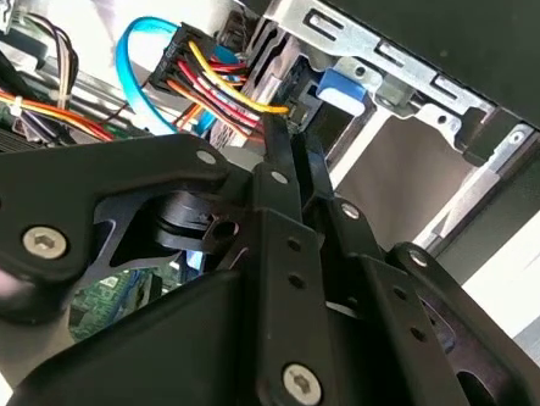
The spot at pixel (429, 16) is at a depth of 13.7 centimetres.
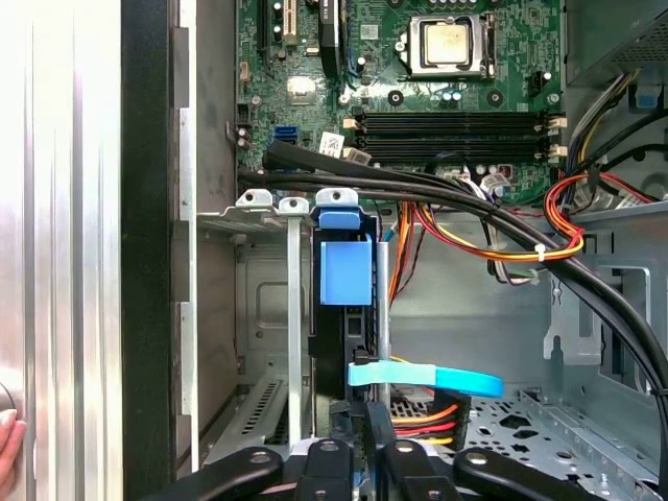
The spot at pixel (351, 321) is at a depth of 17.5 centimetres.
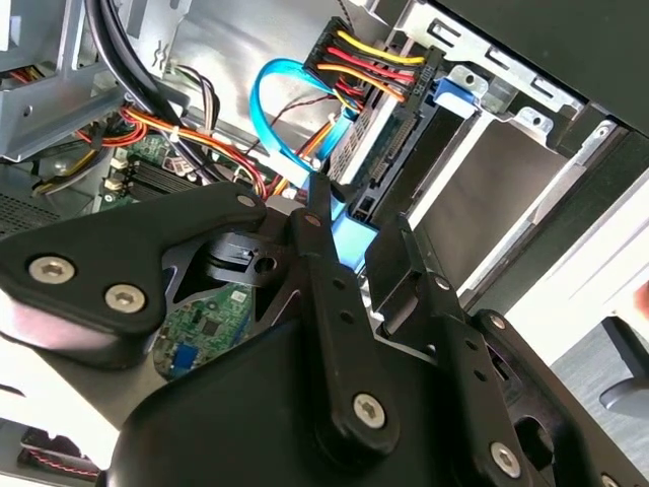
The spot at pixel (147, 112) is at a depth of 22.6 centimetres.
